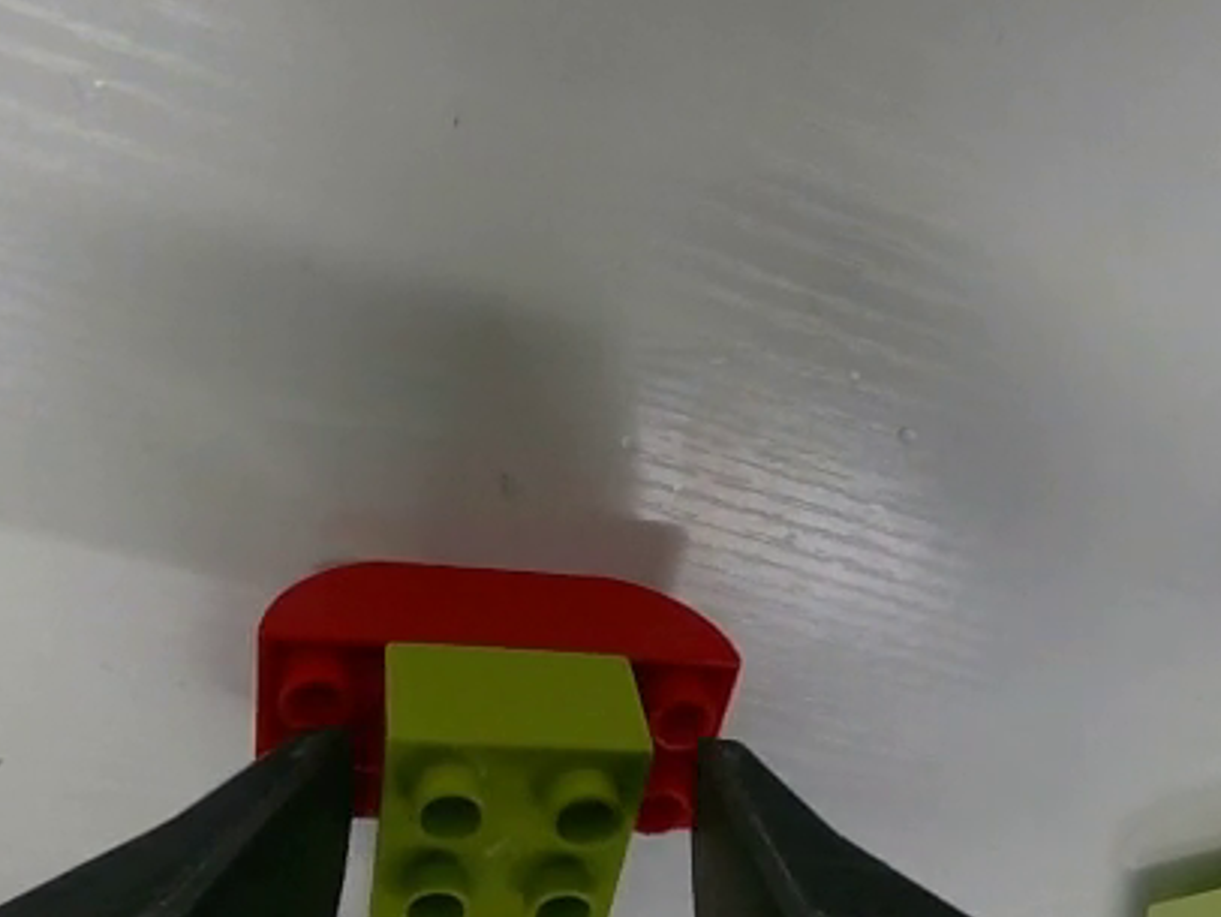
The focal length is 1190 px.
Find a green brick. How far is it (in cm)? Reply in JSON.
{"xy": [515, 750], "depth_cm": 13.4}
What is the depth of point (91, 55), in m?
0.124
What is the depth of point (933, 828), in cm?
20.9
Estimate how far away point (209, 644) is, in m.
0.168
